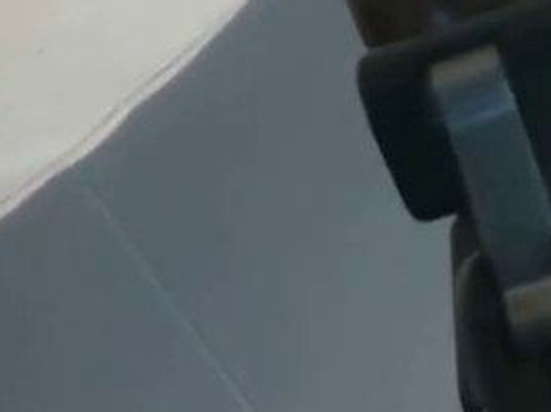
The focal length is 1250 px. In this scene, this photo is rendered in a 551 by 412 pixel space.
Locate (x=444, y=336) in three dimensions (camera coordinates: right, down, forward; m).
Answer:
(0.177, 0.138, 1.303)

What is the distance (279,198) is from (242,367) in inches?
7.48

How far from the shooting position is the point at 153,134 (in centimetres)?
138.0

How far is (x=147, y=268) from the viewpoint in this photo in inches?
54.81

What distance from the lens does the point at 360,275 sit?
1324 mm

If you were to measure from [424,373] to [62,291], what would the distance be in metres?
0.415

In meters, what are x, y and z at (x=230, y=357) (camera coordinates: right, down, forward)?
(-0.049, 0.165, 1.371)

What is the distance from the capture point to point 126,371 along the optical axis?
1405 mm

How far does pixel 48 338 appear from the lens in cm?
142.9

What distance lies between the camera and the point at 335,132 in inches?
52.06

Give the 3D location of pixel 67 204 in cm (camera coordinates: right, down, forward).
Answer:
(-22.9, -0.1, 141.4)

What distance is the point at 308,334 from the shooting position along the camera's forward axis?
1.344 metres

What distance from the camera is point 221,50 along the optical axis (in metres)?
1.350

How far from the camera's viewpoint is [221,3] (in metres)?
0.593

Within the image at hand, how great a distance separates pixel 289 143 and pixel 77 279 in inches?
11.35
